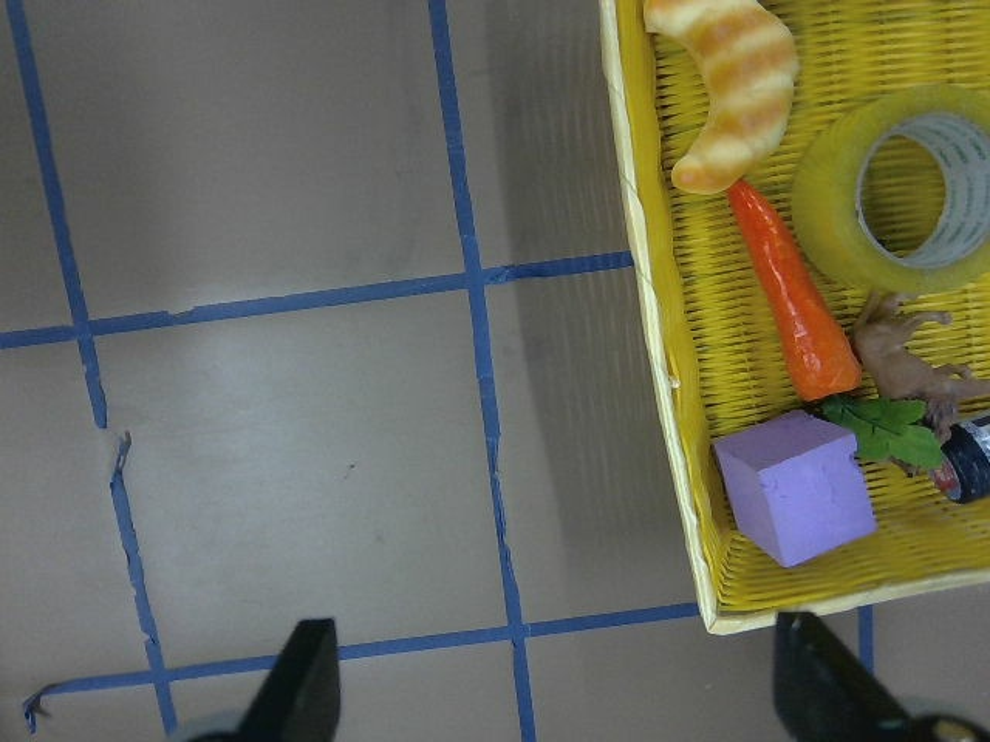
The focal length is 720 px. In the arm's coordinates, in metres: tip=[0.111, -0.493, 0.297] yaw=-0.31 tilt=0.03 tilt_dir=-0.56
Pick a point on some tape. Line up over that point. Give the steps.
Tape: at (944, 116)
Going straight down, the gripper lands at: (509, 413)
Offset right in the image ≈ 0.231 m
Offset up in the image ≈ 0.162 m
Image right, in the arm's axes = (cos(yaw), sin(yaw)) = (cos(-0.31), sin(-0.31)) = (0.952, -0.305)
Image up, in the arm's axes = (-sin(yaw), cos(yaw)) = (0.305, 0.952)
Move = offset right * image right + offset up * image up = 0.231 * (0.952, -0.305) + 0.162 * (0.305, 0.952) = (0.269, 0.084) m
Target = tip + move = (0.111, -0.493) + (0.269, 0.084) = (0.380, -0.409) m
Distance to move = sqrt(0.269^2 + 0.084^2) = 0.282 m
Lined up already (within 0.02 m)? 0.282 >= 0.02, so no
